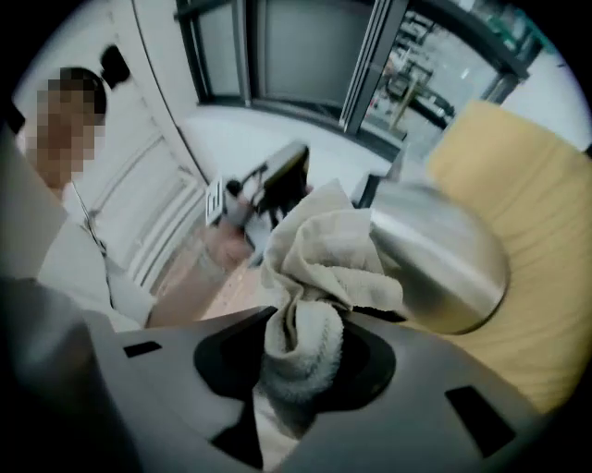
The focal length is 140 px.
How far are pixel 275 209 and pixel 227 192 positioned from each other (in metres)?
0.083

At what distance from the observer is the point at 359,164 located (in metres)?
0.694

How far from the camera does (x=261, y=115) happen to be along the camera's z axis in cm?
80.8

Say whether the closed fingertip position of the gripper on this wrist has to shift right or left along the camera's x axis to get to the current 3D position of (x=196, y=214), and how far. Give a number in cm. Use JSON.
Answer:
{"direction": "left", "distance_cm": 128.7}

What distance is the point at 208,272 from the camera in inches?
53.32

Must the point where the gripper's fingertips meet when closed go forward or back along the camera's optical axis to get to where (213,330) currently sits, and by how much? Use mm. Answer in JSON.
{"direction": "back", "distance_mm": 47}

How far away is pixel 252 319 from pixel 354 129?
1.043 m

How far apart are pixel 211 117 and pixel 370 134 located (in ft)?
3.942

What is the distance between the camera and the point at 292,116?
2.585ft

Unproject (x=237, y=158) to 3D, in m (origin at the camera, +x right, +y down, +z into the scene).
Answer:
(-0.505, -0.662, 1.042)

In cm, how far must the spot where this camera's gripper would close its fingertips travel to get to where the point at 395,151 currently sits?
113.0

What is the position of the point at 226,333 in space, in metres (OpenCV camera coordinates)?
(-0.036, 0.050, 0.059)

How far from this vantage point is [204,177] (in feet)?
5.110

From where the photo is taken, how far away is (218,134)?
0.887 metres

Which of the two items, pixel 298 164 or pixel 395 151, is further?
pixel 395 151

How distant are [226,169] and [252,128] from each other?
63.9 centimetres

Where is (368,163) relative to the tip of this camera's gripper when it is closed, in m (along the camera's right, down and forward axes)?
(0.423, -0.482, 0.603)

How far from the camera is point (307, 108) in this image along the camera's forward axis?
2.481ft

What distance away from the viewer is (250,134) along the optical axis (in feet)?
2.623

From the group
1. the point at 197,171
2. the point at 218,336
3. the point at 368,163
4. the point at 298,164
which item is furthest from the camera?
the point at 197,171

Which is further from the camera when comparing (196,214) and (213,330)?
(196,214)

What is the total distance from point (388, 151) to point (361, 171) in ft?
1.072

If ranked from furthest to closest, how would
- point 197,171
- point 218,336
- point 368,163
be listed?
1. point 197,171
2. point 368,163
3. point 218,336

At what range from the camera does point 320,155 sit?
28.82 inches

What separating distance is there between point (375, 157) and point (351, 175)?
0.218 m

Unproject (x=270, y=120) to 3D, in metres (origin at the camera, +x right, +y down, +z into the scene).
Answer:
(-0.181, -0.793, 0.786)

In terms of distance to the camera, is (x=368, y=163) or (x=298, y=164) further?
(x=368, y=163)
